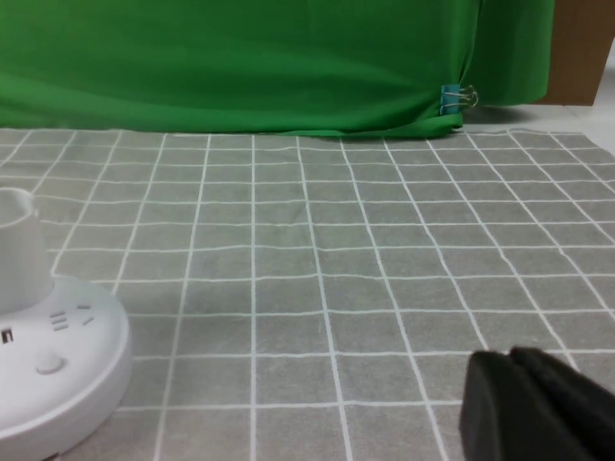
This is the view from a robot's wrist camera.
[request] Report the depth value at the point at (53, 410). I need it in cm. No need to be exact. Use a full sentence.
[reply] The depth at the point at (53, 410) is 27 cm.
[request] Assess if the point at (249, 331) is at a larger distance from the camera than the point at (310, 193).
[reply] no
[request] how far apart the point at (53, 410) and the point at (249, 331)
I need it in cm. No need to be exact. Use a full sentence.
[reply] The distance from the point at (53, 410) to the point at (249, 331) is 13 cm.
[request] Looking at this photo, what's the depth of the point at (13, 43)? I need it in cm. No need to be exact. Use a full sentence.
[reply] Looking through the camera, the point at (13, 43) is about 59 cm away.
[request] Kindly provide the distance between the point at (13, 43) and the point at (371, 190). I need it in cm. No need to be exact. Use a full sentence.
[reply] The point at (13, 43) and the point at (371, 190) are 40 cm apart.
